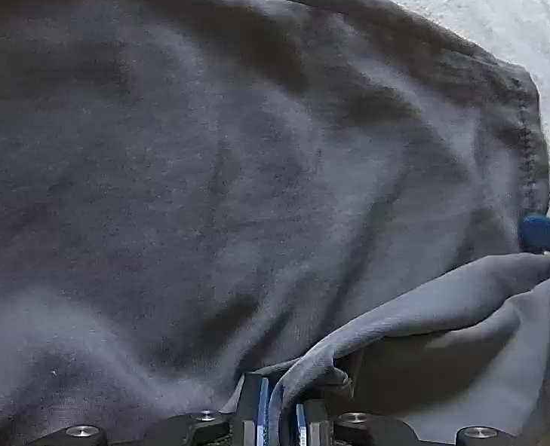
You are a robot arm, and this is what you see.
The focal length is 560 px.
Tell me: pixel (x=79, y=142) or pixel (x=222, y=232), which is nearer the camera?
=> Pixel (x=79, y=142).
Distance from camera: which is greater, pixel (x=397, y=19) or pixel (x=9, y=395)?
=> Pixel (x=397, y=19).
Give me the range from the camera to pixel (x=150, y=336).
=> 0.13 meters.
